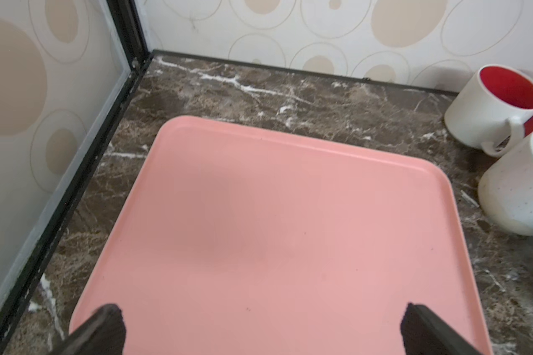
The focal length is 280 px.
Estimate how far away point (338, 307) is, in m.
0.28
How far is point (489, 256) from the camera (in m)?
0.32
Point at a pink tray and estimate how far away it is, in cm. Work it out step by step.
Position in the image: (280, 240)
Edges: (109, 237), (481, 307)
Size in pixels = sqrt((481 - 109)^2 + (307 - 237)^2) = 379 px
True size: about 38.3 cm
Distance = focal length * true size / size in pixels = 280 * 38.3 / 379 = 28.3 cm
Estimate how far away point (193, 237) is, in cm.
30.6
